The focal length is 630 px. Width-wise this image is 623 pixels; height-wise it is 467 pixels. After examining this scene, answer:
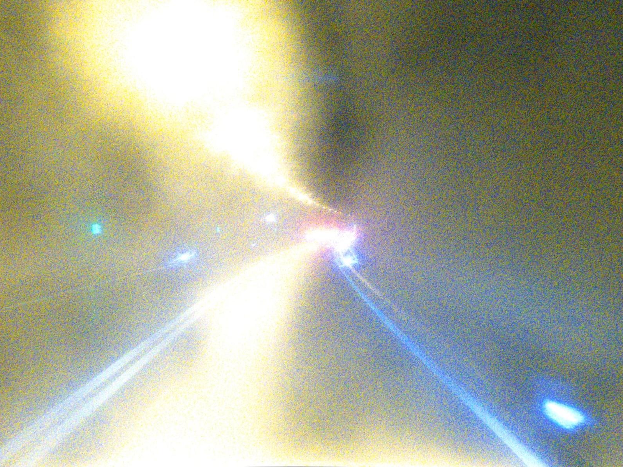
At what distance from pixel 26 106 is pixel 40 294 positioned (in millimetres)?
4509

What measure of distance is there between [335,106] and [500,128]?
903 cm

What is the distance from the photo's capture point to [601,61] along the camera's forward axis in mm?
6935

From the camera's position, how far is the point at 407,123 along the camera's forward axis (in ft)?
56.9

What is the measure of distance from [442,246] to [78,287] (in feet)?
29.8

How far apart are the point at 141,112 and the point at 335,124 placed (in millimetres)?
6442

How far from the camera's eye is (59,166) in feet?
59.1

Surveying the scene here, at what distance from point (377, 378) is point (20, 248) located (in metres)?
12.0

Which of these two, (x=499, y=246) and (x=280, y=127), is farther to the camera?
(x=280, y=127)

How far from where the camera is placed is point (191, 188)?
119 feet

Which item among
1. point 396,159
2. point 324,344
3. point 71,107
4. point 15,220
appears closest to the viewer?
point 324,344

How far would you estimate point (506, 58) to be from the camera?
9434 millimetres

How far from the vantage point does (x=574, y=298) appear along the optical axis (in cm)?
758

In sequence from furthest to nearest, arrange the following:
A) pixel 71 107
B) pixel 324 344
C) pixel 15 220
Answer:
pixel 71 107
pixel 15 220
pixel 324 344

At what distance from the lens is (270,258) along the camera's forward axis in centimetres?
3354

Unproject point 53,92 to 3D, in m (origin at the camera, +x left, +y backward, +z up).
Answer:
(6.56, -15.77, 3.41)

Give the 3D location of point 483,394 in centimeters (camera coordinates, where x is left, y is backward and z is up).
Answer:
(-168, -620, -150)

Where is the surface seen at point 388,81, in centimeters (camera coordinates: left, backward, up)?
(-191, -1559, 357)

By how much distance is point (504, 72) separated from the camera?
9.67 m

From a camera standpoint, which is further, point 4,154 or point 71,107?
point 71,107

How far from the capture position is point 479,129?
11547mm

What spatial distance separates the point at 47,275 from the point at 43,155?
10.2ft

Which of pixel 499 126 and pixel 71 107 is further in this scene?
pixel 71 107
